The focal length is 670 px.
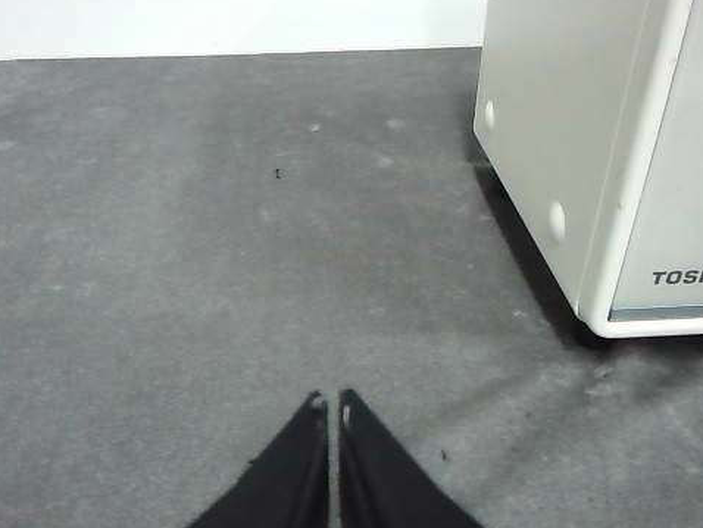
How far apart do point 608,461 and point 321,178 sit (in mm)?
269

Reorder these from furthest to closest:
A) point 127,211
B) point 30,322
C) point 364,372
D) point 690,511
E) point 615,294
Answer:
point 127,211 > point 30,322 > point 364,372 > point 615,294 > point 690,511

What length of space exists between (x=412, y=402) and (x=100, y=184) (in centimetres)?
28.2

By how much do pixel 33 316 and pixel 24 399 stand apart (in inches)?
2.35

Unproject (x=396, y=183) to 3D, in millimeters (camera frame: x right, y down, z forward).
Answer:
(30, -55, 453)

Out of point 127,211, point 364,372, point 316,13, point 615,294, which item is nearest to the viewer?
point 615,294

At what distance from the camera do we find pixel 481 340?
0.318m

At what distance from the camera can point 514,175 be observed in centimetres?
36.4

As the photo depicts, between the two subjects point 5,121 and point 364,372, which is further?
point 5,121

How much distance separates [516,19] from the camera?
343mm

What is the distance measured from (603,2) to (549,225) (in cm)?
10.3

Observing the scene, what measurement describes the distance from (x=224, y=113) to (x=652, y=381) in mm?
396

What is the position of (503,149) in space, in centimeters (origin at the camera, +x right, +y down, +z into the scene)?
(8.6, -6.5, 38.1)

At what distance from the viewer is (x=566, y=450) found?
0.864 ft

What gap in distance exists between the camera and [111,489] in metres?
0.248

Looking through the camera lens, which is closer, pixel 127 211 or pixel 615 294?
pixel 615 294

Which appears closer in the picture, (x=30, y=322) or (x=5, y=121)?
(x=30, y=322)

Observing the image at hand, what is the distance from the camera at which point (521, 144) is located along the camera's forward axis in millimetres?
349

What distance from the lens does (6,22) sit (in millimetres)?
660

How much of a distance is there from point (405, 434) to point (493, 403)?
42 millimetres

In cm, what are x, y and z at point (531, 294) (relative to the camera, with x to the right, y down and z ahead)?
(9.3, 1.6, 34.8)

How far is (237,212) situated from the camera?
1.382 ft

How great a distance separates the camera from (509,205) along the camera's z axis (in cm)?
42.7
